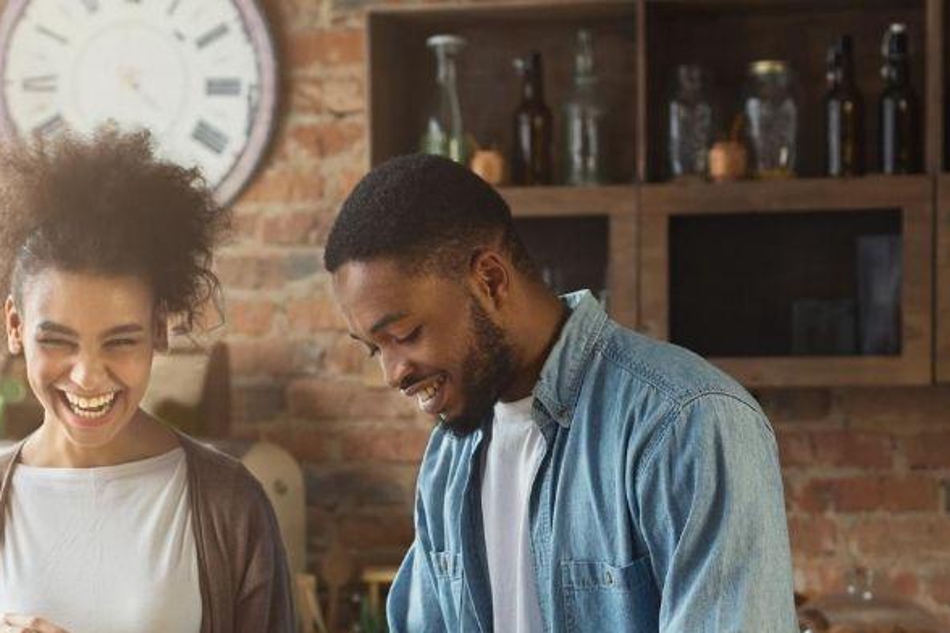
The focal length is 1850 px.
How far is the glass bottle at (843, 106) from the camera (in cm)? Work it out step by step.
Edge pixels: (840, 35), (846, 176)
True span ≈ 27.7 cm
Span in the image = √((846 - 840)² + (176 - 35)²) = 141 px
Depth = focal length · true span / span in the image = 1850 · 27.7 / 141 = 363.4 cm
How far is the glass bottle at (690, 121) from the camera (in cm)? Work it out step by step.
Edge pixels: (690, 64), (690, 177)
True span ≈ 22.6 cm
Span in the image = 177 - 64 = 113 px
Depth = focal length · true span / span in the image = 1850 · 22.6 / 113 = 370.0 cm
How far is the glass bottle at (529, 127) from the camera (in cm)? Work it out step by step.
Edge pixels: (532, 51), (531, 186)
True span ≈ 27.5 cm
Span in the image = √((532 - 531)² + (186 - 51)²) = 135 px
Depth = focal length · true span / span in the image = 1850 · 27.5 / 135 = 376.9 cm
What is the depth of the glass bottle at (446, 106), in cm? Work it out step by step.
Edge pixels: (446, 33), (446, 157)
True span ≈ 25.4 cm
Span in the image = 157 - 33 = 124 px
Depth = focal length · true span / span in the image = 1850 · 25.4 / 124 = 379.0 cm
